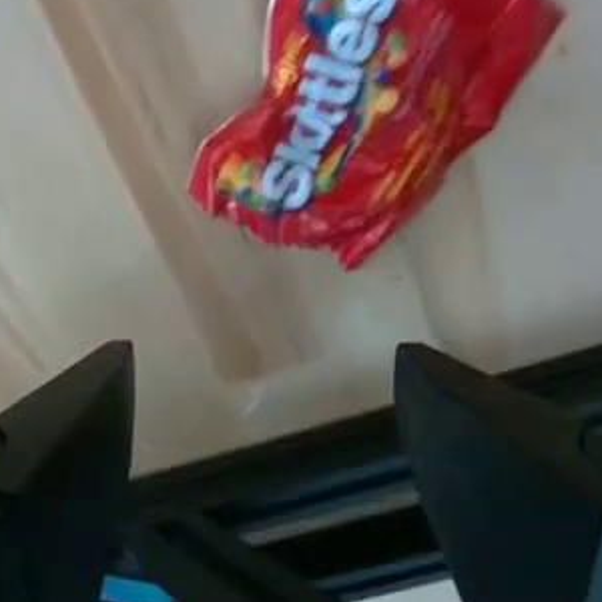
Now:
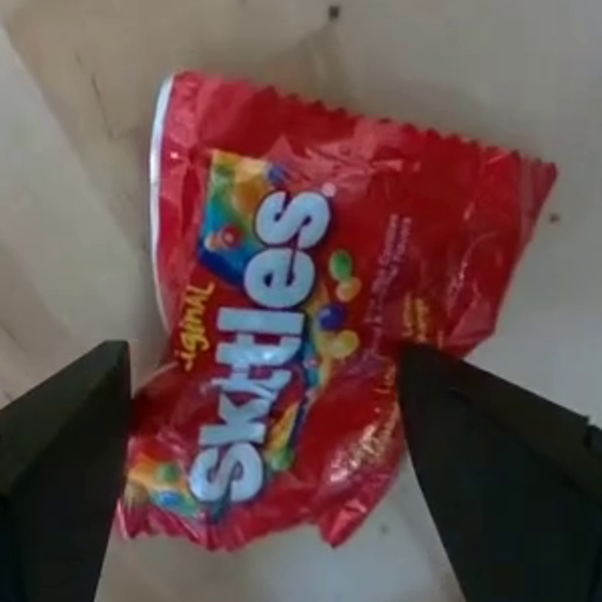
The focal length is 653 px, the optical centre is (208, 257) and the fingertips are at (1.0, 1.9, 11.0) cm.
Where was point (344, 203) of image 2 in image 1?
out of view
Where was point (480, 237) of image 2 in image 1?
[499, 48]
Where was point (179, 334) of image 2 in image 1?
[278, 68]
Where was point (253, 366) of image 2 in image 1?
[322, 101]
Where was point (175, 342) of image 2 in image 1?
[273, 77]
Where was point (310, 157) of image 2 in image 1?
out of view
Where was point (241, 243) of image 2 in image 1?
[332, 11]
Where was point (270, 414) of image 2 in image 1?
[324, 149]
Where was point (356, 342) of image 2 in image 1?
[395, 101]
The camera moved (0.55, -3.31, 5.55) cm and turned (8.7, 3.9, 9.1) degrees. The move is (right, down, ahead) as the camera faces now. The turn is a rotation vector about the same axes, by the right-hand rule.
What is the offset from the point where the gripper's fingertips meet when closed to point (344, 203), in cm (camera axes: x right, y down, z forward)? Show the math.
Same point in image 1: out of view, so can't triangulate
Depth ~ 10.3 cm
Right of the camera = (x - centre x) * depth / focal length = (344 - 208) * 10.3 / 653 = 2.1 cm
Down from the camera = (y - centre y) * depth / focal length = (203 - 257) * 10.3 / 653 = -0.9 cm
Offset = (right, down, depth) - fingertips = (2.1, -0.9, 10.3) - (1.0, 1.9, 11.0) = (1.1, -2.8, -0.7) cm
Between the fingers? no
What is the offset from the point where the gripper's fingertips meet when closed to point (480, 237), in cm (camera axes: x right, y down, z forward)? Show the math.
Same point in image 1: (499, 48)
Lens distortion: small
Corrected for the turn = (499, 48) rotated by (-8.7, -3.9, -9.1) degrees = (411, 120)
Parallax in y = 120 - 237 = -117 px
Pixels from centre = 120 - 257 = -137 px
Depth = (focal length * move down - pixels from centre * move ahead) / parallax = (653 * (-3.31) - (-137) * 5.55) / (-117) = (-2161.43 - (-760.35)) / (-117) = -1401.08 / (-117) = 12.0 cm
Right of the camera = (x - centre x) * depth / focal length = (480 - 208) * 12.0 / 653 = 5.0 cm
Down from the camera = (y - centre y) * depth / focal length = (237 - 257) * 12.0 / 653 = -0.4 cm
Offset = (right, down, depth) - fingertips = (5.0, -0.4, 12.0) - (1.0, 1.9, 11.0) = (4.0, -2.3, 1.0) cm
Between the fingers? no
